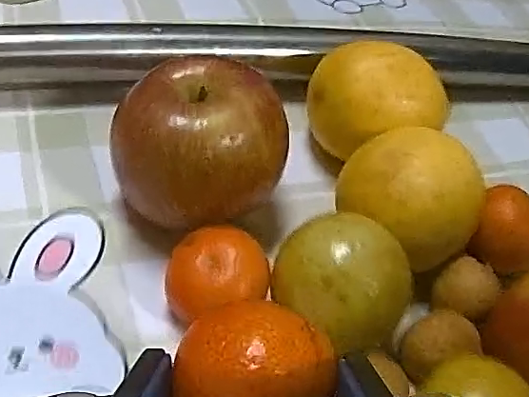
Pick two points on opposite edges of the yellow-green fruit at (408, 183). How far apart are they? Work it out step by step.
True size ≈ 5.3 cm
Endpoints: (361, 145), (471, 234)
Size in pixels = √((471 - 361)² + (234 - 145)²) = 141 px
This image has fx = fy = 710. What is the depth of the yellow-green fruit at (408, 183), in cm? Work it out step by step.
Depth = focal length × true size / size in pixels = 710 × 5.3 / 141 = 26.7 cm
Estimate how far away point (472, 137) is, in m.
0.35
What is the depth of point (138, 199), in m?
0.25
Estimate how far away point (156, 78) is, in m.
0.25
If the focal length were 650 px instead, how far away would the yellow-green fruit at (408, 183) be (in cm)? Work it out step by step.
Depth = focal length × true size / size in pixels = 650 × 5.3 / 141 = 24.4 cm
